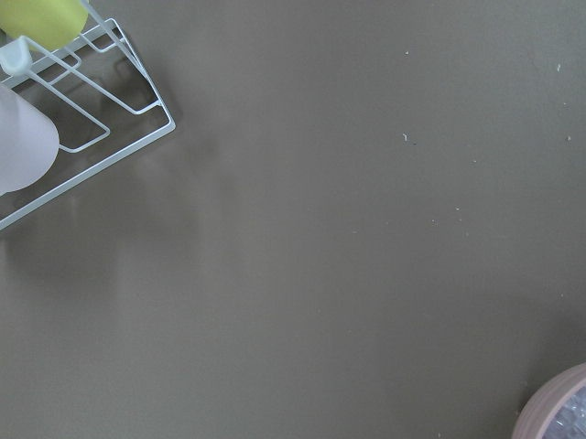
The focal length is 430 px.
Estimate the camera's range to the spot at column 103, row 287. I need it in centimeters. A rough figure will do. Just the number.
41
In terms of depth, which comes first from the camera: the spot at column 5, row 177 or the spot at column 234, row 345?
spot at column 5, row 177
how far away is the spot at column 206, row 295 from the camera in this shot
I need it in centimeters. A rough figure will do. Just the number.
40
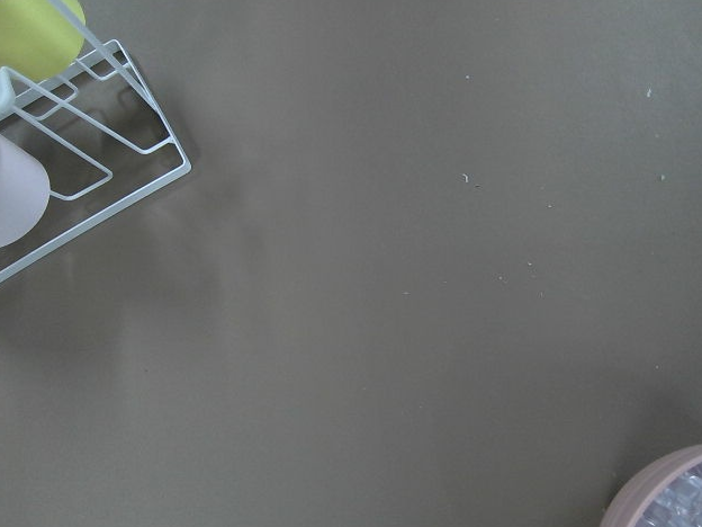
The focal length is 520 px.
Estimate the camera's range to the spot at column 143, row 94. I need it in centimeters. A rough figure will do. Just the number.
42
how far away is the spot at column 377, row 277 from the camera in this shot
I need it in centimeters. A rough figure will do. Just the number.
42
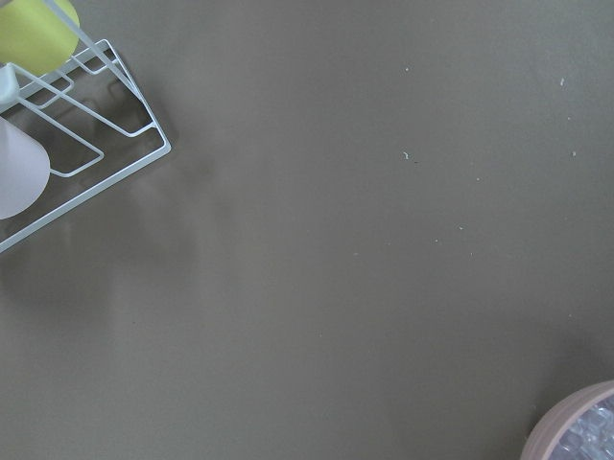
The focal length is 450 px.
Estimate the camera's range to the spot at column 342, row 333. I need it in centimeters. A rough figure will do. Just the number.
40
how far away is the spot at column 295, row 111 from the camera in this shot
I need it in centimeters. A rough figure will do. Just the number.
43
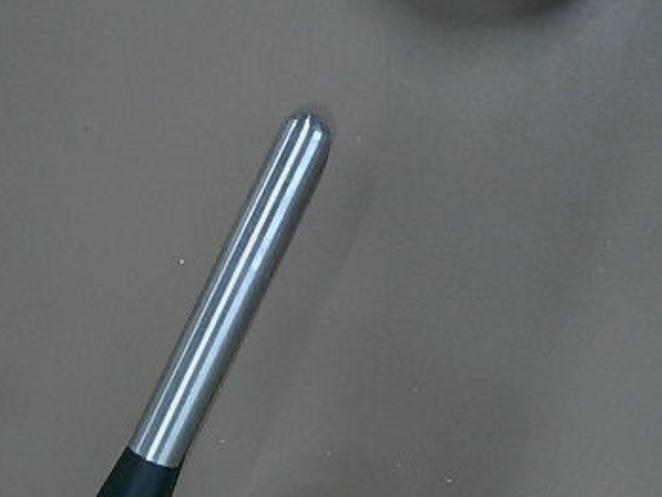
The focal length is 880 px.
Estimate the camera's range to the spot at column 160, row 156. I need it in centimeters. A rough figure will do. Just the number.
43
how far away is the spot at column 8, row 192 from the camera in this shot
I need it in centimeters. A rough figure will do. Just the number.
44
